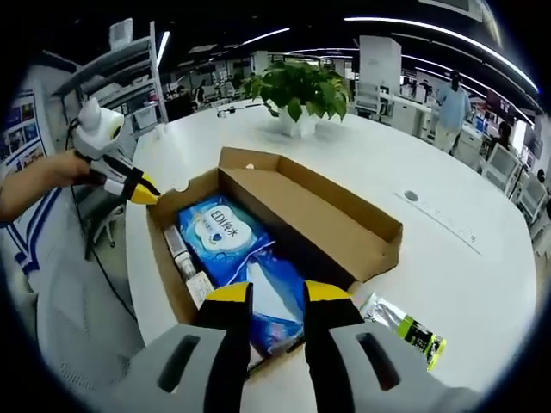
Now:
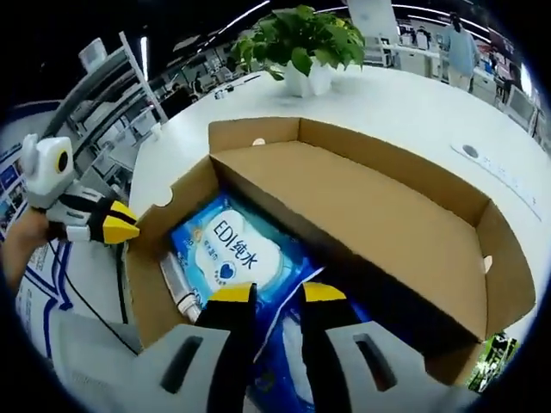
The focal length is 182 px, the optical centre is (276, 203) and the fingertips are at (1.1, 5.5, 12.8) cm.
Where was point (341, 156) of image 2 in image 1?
[301, 186]
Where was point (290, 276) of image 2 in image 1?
[255, 242]
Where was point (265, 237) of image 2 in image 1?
[244, 222]
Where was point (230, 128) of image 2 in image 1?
[235, 154]
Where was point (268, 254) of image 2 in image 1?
[244, 230]
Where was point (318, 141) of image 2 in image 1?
[289, 174]
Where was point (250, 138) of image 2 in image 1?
[246, 163]
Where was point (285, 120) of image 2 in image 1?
[270, 156]
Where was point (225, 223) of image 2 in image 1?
[219, 212]
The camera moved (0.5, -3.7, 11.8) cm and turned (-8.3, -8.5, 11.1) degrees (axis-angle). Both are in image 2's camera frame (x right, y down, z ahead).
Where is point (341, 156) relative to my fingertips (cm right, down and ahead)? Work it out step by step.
In image 1: (301, 186)
Lens distortion: too large to triangulate
Estimated depth ≈ 23.0 cm
Right of the camera ≈ 8.8 cm
Down from the camera ≈ -6.4 cm
Offset = (right, down, depth) - fingertips = (8.8, -6.4, 23.0) - (1.1, 5.5, 12.8) = (7.7, -11.9, 10.2) cm
Between the fingers? no
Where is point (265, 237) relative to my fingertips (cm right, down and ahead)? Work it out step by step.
In image 1: (244, 222)
Lens distortion: small
Without the rotation = (244, 222) rotated by (8.3, 8.5, -11.1) degrees = (273, 199)
Shift in y = 199 - 237 = -38 px
Pixels from centre = 199 - 203 = -4 px
Depth = (focal length * move down - pixels from centre * move ahead) / shift = (182 * (-3.7) - (-4) * 11.8) / (-38) = (-673.4 - (-47.2)) / (-38) = -626.2 / (-38) = 16.5 cm
Right of the camera = (x - centre x) * depth / focal length = (265 - 276) * 16.5 / 182 = -1.0 cm
Down from the camera = (y - centre y) * depth / focal length = (237 - 203) * 16.5 / 182 = 3.1 cm
Offset = (right, down, depth) - fingertips = (-1.0, 3.1, 16.5) - (1.1, 5.5, 12.8) = (-2.1, -2.4, 3.7) cm
Between the fingers? no
